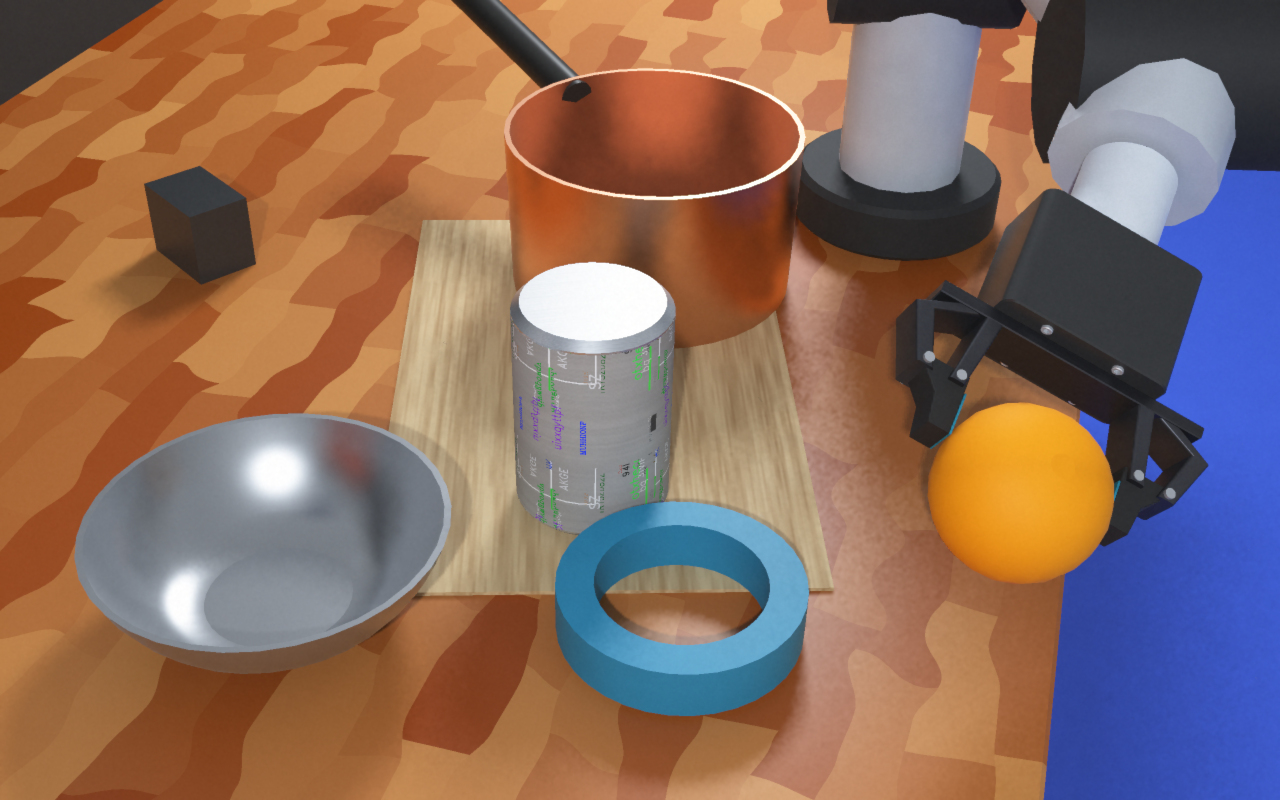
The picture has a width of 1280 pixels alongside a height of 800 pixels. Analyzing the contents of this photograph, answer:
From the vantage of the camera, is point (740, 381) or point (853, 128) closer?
point (740, 381)

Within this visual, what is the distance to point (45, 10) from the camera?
1.112 metres

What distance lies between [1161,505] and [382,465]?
1.119 ft

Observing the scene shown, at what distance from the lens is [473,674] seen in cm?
63.5

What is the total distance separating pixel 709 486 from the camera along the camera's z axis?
73.8 cm

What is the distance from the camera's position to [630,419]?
667 millimetres

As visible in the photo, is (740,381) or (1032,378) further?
(740,381)

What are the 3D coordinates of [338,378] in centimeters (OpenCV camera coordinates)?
(-16.3, -1.2, 81.1)

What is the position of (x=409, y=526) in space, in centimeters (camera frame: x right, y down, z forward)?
(-10.4, 5.7, 67.5)

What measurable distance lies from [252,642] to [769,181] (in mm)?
360

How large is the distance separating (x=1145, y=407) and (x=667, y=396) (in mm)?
206

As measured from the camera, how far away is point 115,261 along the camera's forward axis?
0.907 metres

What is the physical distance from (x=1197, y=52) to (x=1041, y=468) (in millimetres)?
226

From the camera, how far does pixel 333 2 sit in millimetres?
1259

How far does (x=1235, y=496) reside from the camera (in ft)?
6.762

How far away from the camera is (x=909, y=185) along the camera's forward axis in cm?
92.2

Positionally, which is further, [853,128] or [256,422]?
[853,128]
